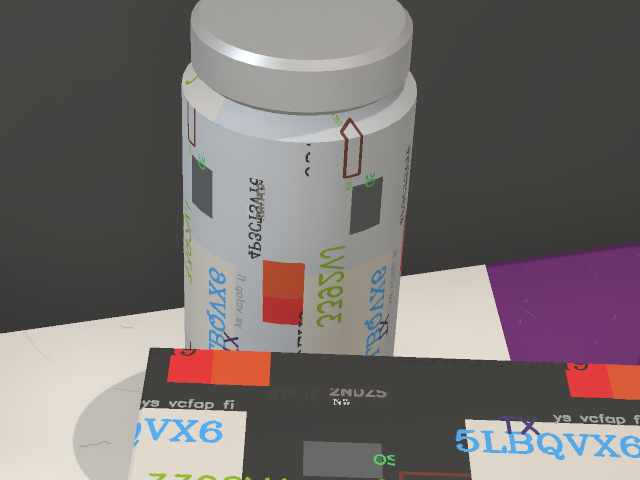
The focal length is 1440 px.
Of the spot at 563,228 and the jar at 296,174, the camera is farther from the spot at 563,228.
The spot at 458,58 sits 18 inches from the camera.
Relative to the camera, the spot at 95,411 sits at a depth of 17 inches.
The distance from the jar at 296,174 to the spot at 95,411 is 5 inches.
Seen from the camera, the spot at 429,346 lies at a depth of 18 inches.
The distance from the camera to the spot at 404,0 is 17 inches.
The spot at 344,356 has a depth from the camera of 14 inches.
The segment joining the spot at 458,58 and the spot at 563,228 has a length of 3 inches.
